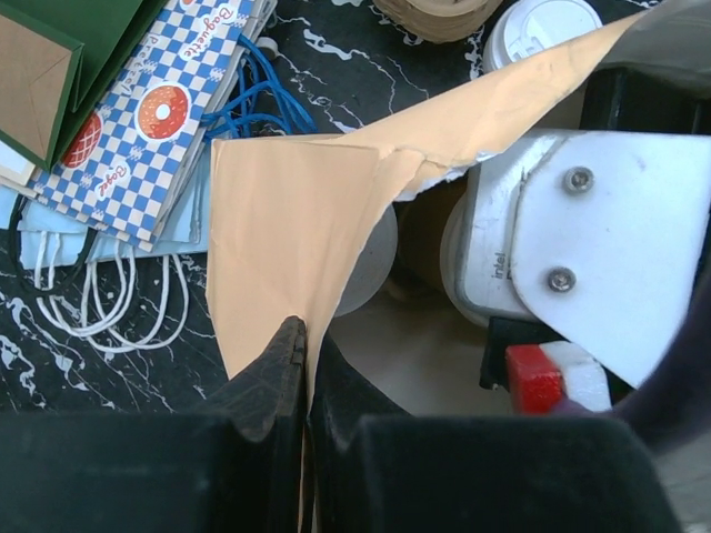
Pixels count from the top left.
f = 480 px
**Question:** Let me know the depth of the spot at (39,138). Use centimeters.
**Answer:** Approximately 36.9 cm.

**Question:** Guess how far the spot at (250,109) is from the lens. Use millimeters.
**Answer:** 399 mm.

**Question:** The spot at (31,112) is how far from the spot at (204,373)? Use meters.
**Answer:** Estimated: 0.265 m.

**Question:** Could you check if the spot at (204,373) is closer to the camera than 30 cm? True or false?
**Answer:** false

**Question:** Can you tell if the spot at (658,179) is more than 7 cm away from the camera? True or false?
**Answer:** true

